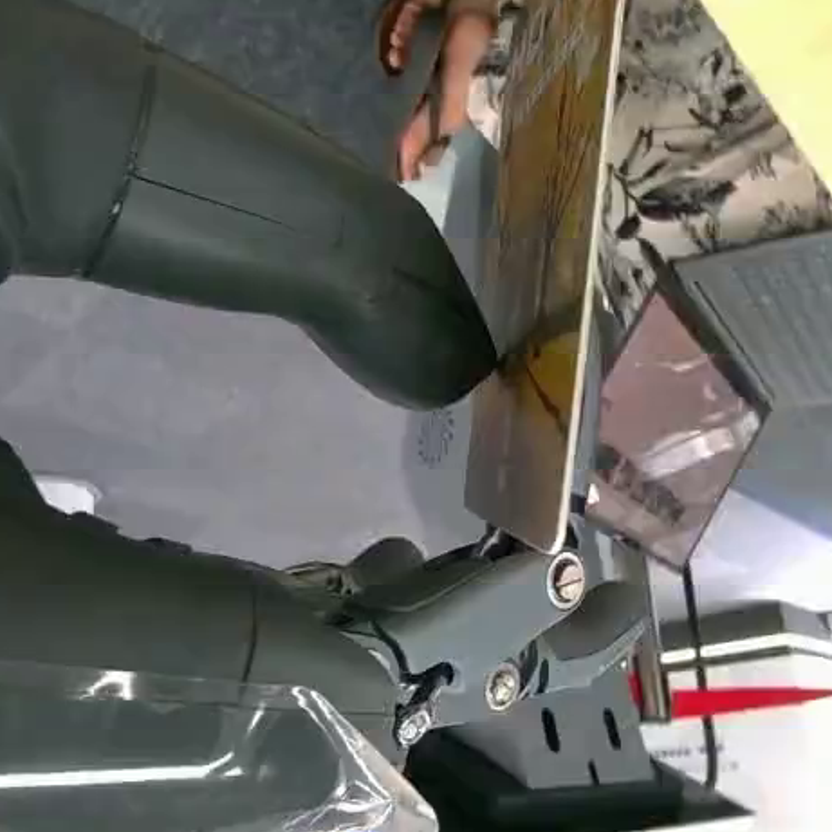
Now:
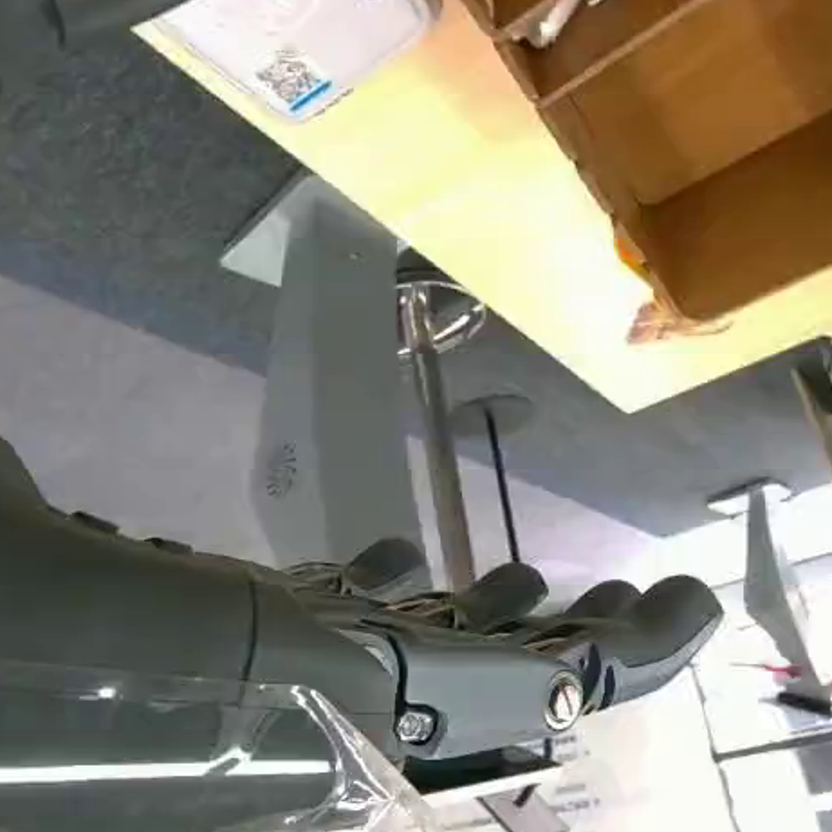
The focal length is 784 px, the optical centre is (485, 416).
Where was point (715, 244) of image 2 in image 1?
out of view
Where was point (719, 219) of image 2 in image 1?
out of view
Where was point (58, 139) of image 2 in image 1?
[214, 53]
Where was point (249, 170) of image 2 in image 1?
[417, 89]
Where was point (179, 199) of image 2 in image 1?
[339, 125]
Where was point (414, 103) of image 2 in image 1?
out of view
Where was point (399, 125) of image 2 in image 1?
out of view
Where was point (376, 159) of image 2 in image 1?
out of view
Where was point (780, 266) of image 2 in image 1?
out of view
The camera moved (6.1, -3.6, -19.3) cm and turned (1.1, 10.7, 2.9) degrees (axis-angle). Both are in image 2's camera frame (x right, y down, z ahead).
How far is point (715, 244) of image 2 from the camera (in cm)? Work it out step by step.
Same point in image 1: out of view, so can't triangulate
Depth by eye ≈ 31.1 cm
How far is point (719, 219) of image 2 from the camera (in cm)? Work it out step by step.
Same point in image 1: out of view, so can't triangulate
Depth by eye ≈ 31.3 cm
